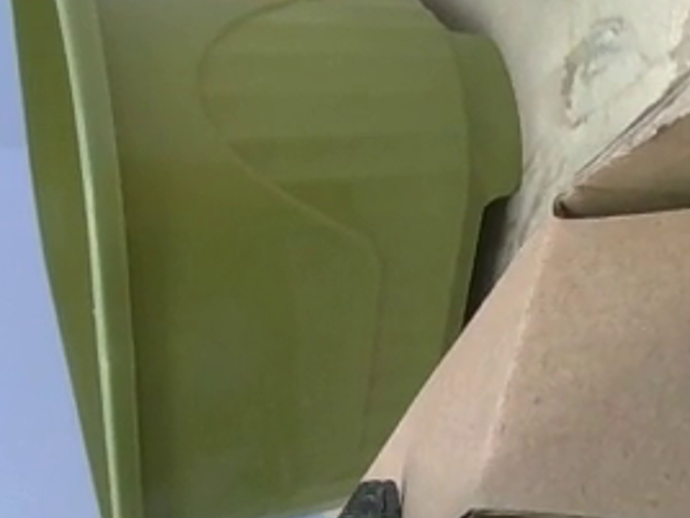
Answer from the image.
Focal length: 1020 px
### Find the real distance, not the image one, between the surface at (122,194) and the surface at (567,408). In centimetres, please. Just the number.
26.1

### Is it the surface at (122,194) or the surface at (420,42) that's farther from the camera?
surface at (420,42)

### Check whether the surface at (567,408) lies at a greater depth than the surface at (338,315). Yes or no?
No.

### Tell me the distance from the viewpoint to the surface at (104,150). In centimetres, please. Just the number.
33.1

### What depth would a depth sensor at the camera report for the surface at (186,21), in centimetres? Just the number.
36.5

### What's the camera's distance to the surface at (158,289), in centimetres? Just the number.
35.6

